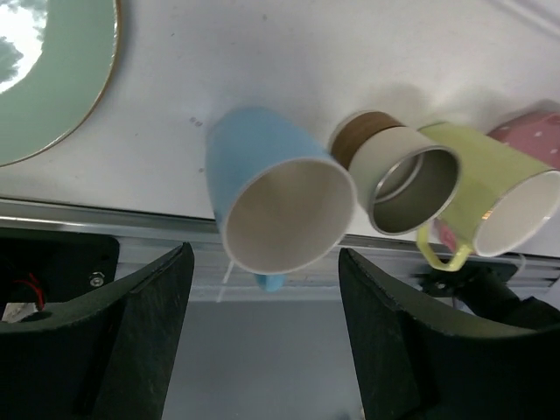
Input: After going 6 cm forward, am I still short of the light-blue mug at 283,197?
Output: Yep.
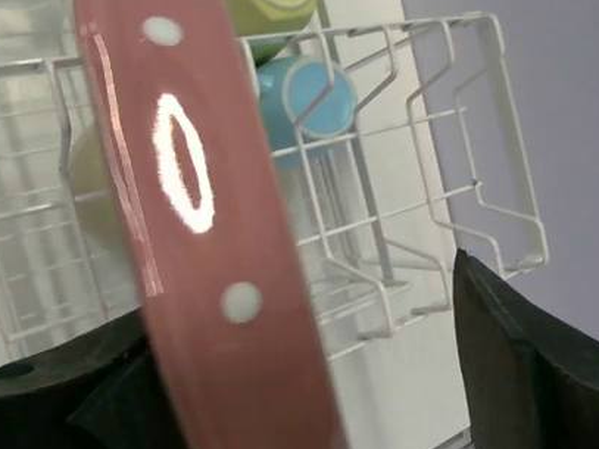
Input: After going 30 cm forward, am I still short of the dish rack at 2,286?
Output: Nope.
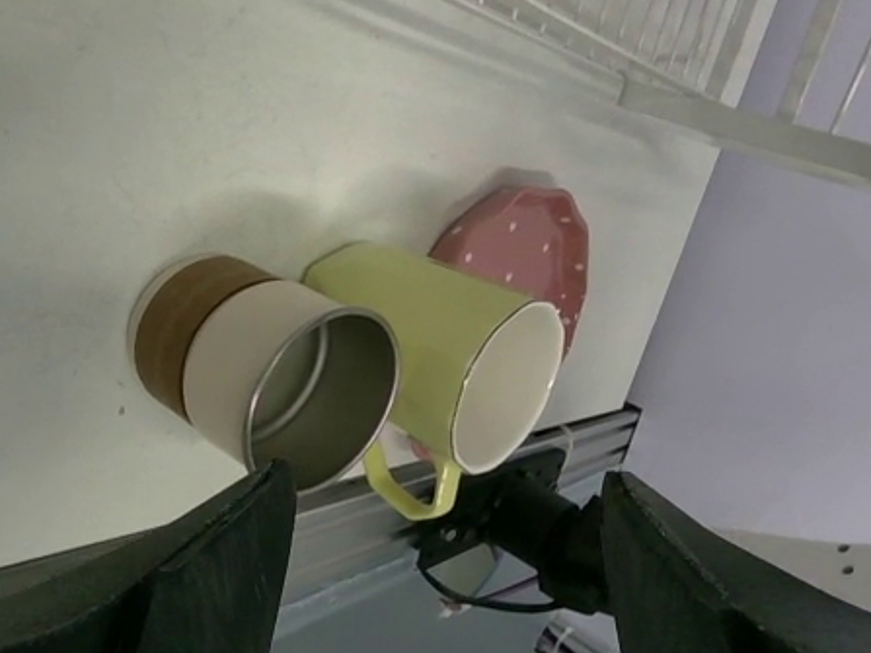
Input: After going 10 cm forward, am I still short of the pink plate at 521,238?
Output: Yep.
